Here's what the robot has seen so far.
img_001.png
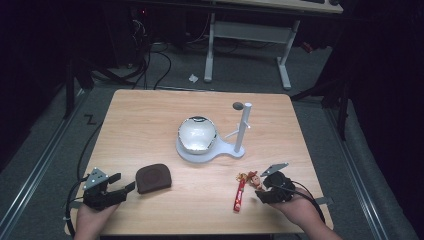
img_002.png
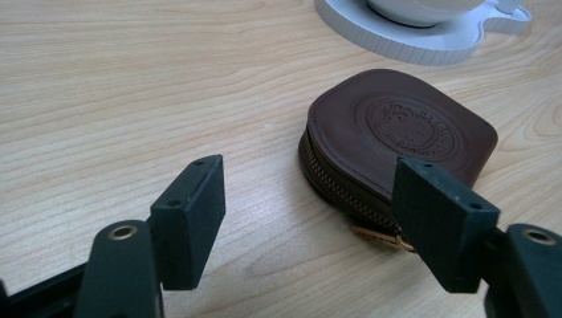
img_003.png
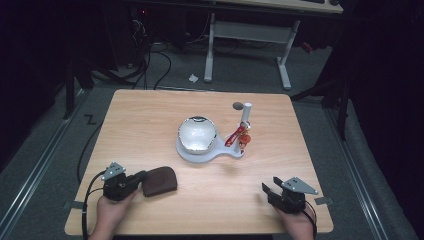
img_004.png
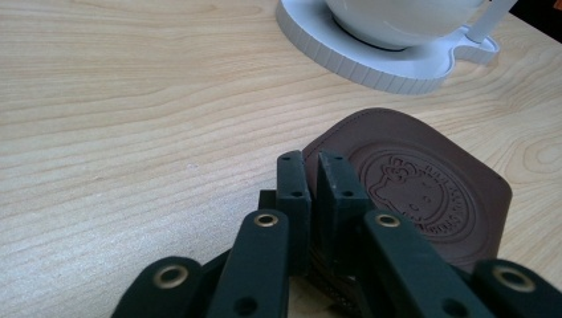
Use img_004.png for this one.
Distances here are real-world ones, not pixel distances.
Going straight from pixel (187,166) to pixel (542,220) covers 211 mm.
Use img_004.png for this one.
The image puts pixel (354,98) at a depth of 204 mm.
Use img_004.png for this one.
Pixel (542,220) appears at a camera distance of 175 mm.
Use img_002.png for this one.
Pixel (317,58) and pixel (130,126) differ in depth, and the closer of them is pixel (130,126).
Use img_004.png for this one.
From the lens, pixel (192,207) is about 121 mm away.
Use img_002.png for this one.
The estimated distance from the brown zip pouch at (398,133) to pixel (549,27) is 380 mm.
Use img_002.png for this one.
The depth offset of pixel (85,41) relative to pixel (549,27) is -162 mm.
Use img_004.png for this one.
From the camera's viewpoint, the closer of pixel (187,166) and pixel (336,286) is pixel (336,286).
